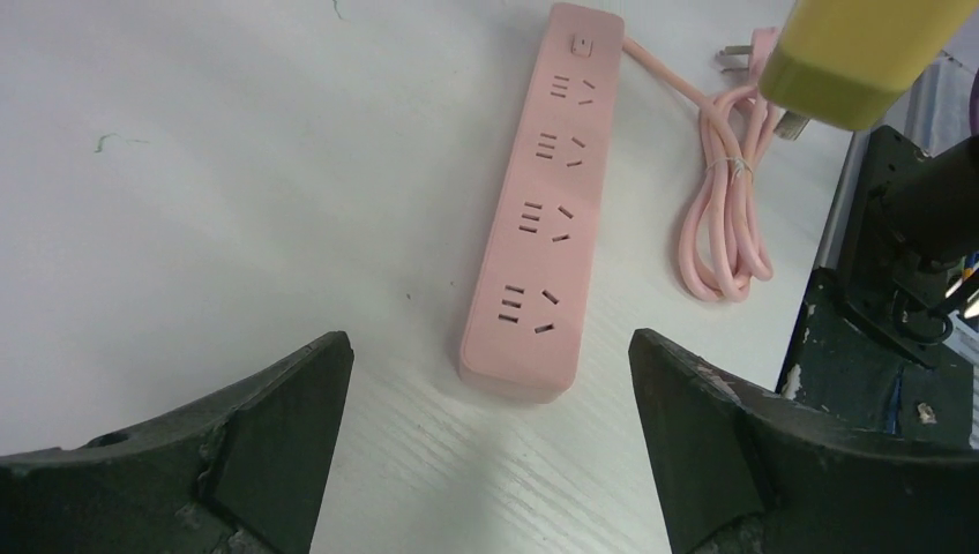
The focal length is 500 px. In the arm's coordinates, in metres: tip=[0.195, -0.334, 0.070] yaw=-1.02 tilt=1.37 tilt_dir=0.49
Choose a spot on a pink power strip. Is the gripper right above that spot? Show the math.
Pink power strip: pixel (521, 341)
Going straight down, the gripper lands at: (462, 377)
Gap right in the image ~ 0.020 m
Gap up in the image ~ 0.014 m
Image right, in the arm's axes = (cos(yaw), sin(yaw)) = (cos(-1.02), sin(-1.02)) = (0.523, -0.852)
Image up, in the arm's axes = (-sin(yaw), cos(yaw)) = (0.852, 0.523)
Move = gap right * image right + gap up * image up = 0.020 * (0.523, -0.852) + 0.014 * (0.852, 0.523) = (0.022, -0.010) m
Target = tip + move = (0.195, -0.334) + (0.022, -0.010) = (0.217, -0.344) m
Length of the move = sqrt(0.022**2 + (-0.010)**2) = 0.024 m
Lined up (within 0.02 m)? 0.024 >= 0.02, so no
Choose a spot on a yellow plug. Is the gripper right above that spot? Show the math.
Yellow plug: pixel (858, 46)
Going straight down, the gripper lands at: (462, 377)
Gap right in the image ~ 0.050 m
Gap up in the image ~ 0.034 m
Image right, in the arm's axes = (cos(yaw), sin(yaw)) = (cos(-1.02), sin(-1.02)) = (0.523, -0.852)
Image up, in the arm's axes = (-sin(yaw), cos(yaw)) = (0.852, 0.523)
Move = gap right * image right + gap up * image up = 0.050 * (0.523, -0.852) + 0.034 * (0.852, 0.523) = (0.055, -0.025) m
Target = tip + move = (0.195, -0.334) + (0.055, -0.025) = (0.250, -0.359) m
Length of the move = sqrt(0.055**2 + (-0.025)**2) = 0.060 m
Lined up (within 0.02 m)? 0.060 >= 0.02, so no
